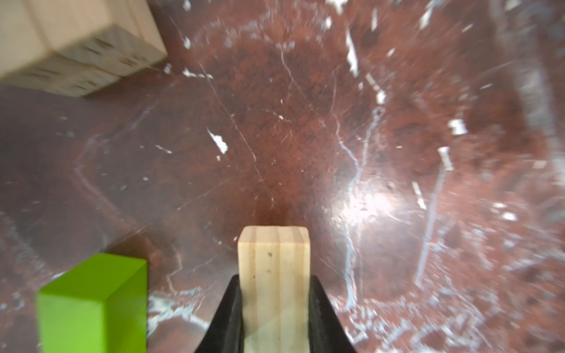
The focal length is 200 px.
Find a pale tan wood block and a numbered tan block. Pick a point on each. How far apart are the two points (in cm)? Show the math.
Pale tan wood block: pixel (273, 249), depth: about 7.8 cm
Numbered tan block: pixel (104, 33), depth: about 6.9 cm
Gap in the image plane: about 9.3 cm
Depth gap = 7.8 - 6.9 = 0.9 cm
Distance = sqrt(gap in the image plane^2 + depth gap^2) = sqrt(9.3^2 + 0.9^2) = 9.3 cm
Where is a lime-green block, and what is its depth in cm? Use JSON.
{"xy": [93, 303], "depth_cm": 8.6}
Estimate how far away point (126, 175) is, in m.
0.105
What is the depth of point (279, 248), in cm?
7.8
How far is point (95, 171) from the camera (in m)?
0.104
